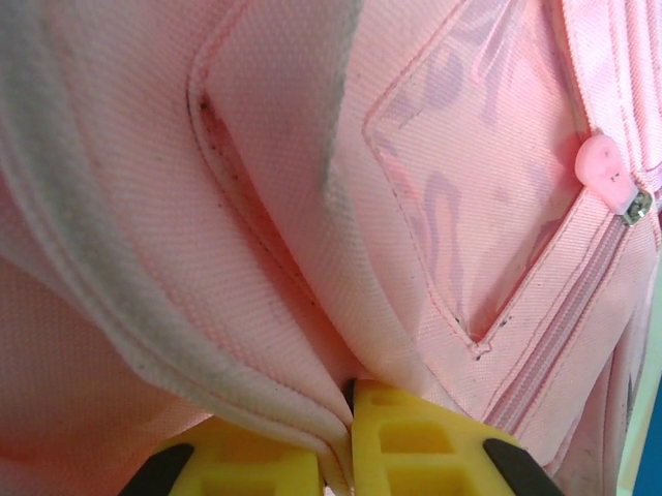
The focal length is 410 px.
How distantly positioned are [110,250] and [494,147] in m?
0.12

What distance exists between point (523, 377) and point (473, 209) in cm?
6.3

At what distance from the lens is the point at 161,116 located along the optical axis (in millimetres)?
62

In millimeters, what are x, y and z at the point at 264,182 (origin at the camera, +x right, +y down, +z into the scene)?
(-12, -11, 70)

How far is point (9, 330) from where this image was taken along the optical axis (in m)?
0.07

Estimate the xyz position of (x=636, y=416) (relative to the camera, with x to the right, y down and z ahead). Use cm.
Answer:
(46.0, 25.6, 60.7)

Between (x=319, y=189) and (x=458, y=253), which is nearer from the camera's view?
(x=319, y=189)

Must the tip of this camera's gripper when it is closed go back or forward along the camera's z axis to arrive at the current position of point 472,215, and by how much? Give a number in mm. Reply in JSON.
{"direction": "forward", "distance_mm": 34}

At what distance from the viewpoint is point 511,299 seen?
14.0cm

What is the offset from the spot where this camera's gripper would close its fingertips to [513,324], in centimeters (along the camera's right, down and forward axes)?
(6.1, -0.8, 4.6)

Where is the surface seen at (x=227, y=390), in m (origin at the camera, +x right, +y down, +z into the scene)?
(-0.015, 0.021, 0.060)

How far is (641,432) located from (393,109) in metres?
0.74

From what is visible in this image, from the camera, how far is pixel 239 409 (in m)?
0.06

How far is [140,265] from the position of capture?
0.05m

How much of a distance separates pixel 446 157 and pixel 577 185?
0.07 m

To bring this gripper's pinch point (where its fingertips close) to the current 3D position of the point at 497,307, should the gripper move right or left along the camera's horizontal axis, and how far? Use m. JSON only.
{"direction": "right", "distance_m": 0.054}

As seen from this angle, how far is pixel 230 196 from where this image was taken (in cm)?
7.0

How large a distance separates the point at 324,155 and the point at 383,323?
0.04 meters

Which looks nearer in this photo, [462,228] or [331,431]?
[331,431]

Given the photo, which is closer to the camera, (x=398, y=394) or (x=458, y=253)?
(x=398, y=394)

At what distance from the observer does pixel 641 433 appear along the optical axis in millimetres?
600

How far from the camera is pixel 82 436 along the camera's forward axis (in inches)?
3.01

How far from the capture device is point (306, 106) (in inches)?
2.63

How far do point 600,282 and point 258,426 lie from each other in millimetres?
152

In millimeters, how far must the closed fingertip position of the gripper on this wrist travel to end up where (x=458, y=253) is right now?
59
